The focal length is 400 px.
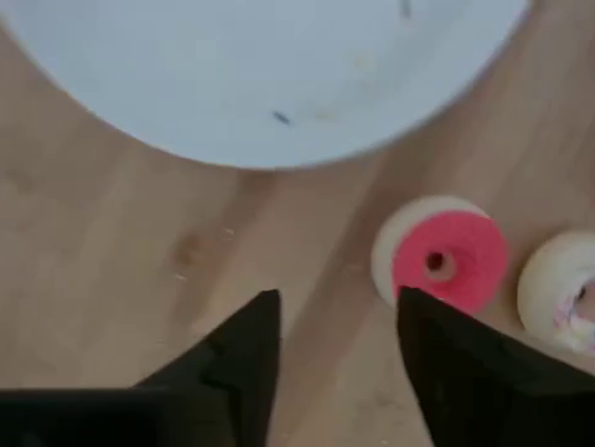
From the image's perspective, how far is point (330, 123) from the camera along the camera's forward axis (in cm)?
14.7

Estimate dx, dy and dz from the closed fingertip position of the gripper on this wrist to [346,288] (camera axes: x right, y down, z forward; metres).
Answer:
(0.010, 0.007, 0.057)

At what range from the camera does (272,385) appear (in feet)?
0.295

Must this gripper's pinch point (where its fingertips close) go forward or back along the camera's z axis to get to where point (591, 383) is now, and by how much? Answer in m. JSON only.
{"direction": "back", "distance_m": 0.053}

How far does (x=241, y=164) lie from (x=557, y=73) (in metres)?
0.128

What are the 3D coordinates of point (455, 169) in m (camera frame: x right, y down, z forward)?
(0.063, -0.022, 0.160)

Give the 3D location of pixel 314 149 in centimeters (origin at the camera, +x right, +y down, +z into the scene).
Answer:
(0.6, -2.7, 14.5)

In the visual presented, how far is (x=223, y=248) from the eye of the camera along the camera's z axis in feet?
0.531

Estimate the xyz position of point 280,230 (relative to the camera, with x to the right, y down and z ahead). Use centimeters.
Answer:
(-0.7, 0.3, 16.2)

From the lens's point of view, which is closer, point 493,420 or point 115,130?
point 493,420

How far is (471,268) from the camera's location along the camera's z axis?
15.3 cm

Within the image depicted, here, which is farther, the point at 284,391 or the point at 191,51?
the point at 284,391

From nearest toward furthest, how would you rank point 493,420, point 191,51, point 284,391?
1. point 493,420
2. point 191,51
3. point 284,391

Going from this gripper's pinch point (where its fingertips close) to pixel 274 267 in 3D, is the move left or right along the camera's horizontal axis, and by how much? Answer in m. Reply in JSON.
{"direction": "left", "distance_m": 0.020}

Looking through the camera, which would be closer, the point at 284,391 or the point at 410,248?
the point at 410,248

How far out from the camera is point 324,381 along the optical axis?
0.173 meters

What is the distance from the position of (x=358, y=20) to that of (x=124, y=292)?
13.9 cm

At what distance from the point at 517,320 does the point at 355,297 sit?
72mm

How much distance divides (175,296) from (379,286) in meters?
0.083

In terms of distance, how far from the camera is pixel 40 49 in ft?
0.452

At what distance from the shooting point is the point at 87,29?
14.0cm

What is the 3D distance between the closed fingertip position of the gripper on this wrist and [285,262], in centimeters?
5.7

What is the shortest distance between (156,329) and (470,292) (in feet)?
0.418

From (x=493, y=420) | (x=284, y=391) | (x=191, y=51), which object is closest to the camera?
(x=493, y=420)

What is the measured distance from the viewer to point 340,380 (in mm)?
173

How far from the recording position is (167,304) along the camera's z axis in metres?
0.165

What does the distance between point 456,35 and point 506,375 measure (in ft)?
0.408
